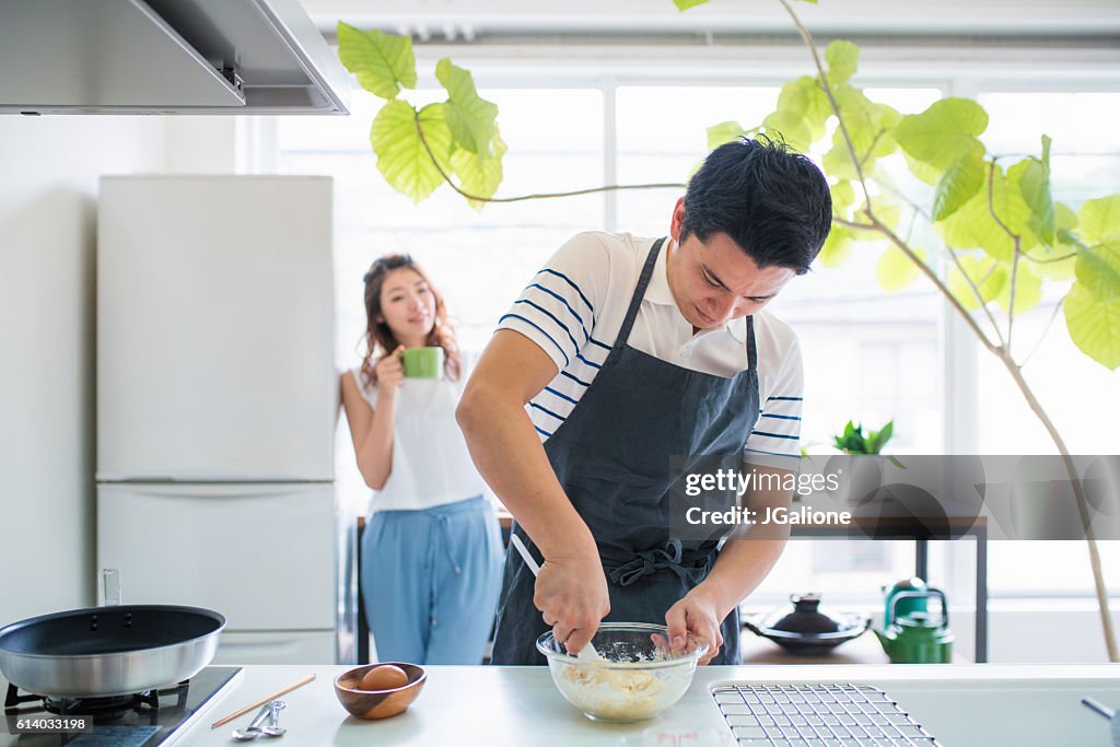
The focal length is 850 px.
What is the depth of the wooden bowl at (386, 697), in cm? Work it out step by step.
Edge pixels: (334, 688), (426, 680)
Real span parallel to the image plane ~ 10.4 cm
Apparent span = sqrt((426 - 334)**2 + (688 - 680)**2) = 92 px
Depth = focal length * real span / apparent span = 850 * 10.4 / 92 = 96.1 cm
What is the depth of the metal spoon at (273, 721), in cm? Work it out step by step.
Edge pixels: (273, 700), (273, 737)
Real span parallel to the image plane ~ 4.1 cm
Apparent span = 737 - 700 = 37 px
Depth = focal length * real span / apparent span = 850 * 4.1 / 37 = 94.2 cm
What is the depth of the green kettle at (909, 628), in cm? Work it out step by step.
Edge pixels: (874, 630), (950, 630)
Real span parallel to the image plane ~ 20.3 cm
Apparent span = 950 - 874 = 76 px
Depth = focal length * real span / apparent span = 850 * 20.3 / 76 = 227.0 cm
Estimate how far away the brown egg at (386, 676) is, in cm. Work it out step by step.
Edge pixels: (358, 684), (408, 679)
Real span parallel to the image plane ~ 5.8 cm
Apparent span = sqrt((408 - 358)**2 + (684 - 679)**2) = 50 px
Depth = focal length * real span / apparent span = 850 * 5.8 / 50 = 98.6 cm
